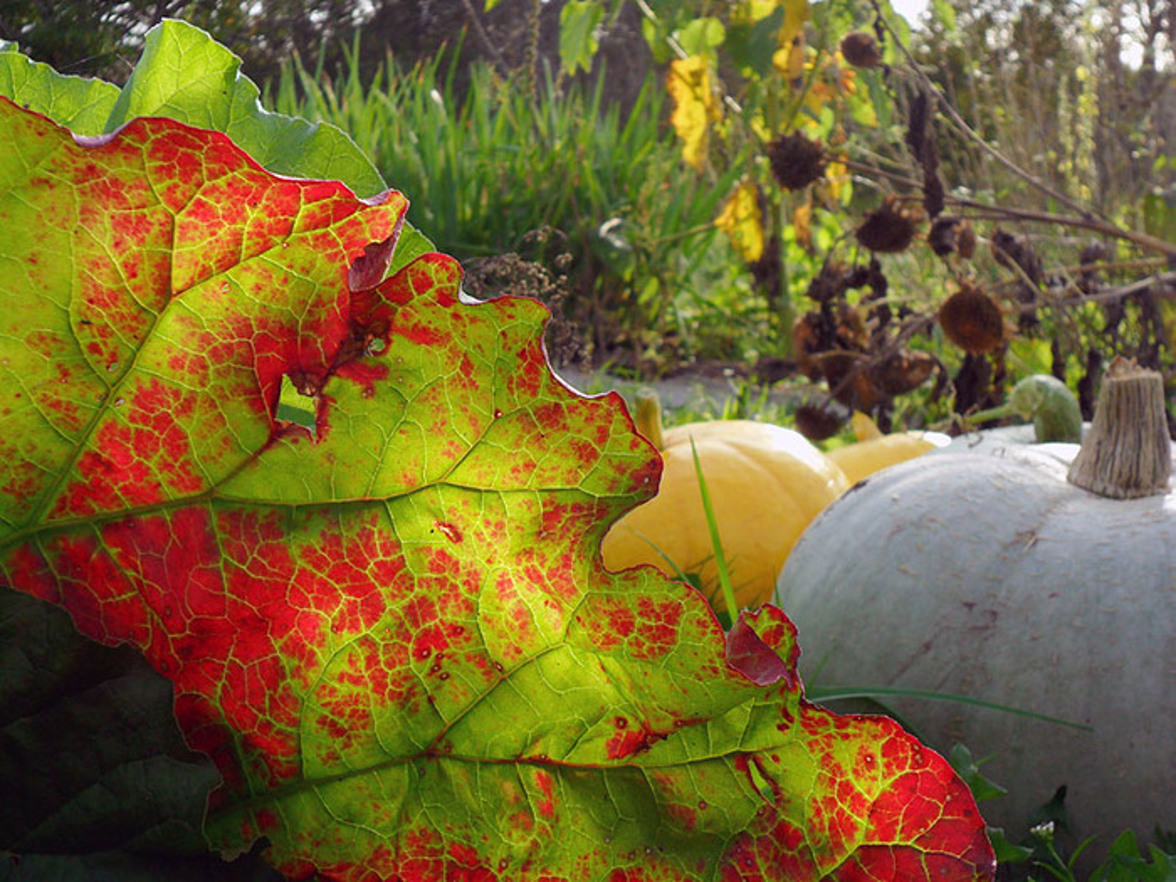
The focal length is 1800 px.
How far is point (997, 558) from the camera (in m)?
1.209
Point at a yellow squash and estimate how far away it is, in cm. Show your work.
Pixel: (740, 499)
Edges: (603, 550), (832, 464)
Apparent span = √((832 − 603)² + (550 − 464)²) = 245 px
Real span ≈ 21.0 cm
Distance = focal length × real span ÷ apparent span = 1800 × 21.0 ÷ 245 = 154.3 cm
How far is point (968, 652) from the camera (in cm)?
118.1
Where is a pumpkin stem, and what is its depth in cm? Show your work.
Pixel: (1126, 437)
Edges: (1116, 498), (1138, 365)
Apparent span = √((1138 − 1116)² + (498 − 365)²) = 135 px
Real span ≈ 9.4 cm
Distance = focal length × real span ÷ apparent span = 1800 × 9.4 ÷ 135 = 125.3 cm
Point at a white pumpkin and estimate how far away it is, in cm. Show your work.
Pixel: (1012, 617)
Edges: (854, 489), (1173, 755)
Apparent span = √((1173 − 854)² + (755 − 489)²) = 415 px
Real span ≈ 27.5 cm
Distance = focal length × real span ÷ apparent span = 1800 × 27.5 ÷ 415 = 119.3 cm
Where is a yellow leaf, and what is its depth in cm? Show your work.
Pixel: (693, 106)
Edges: (691, 56), (698, 168)
Apparent span = √((698 − 691)² + (168 − 56)²) = 112 px
Real span ≈ 15.0 cm
Distance = focal length × real span ÷ apparent span = 1800 × 15.0 ÷ 112 = 241.1 cm
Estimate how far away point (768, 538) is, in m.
1.530
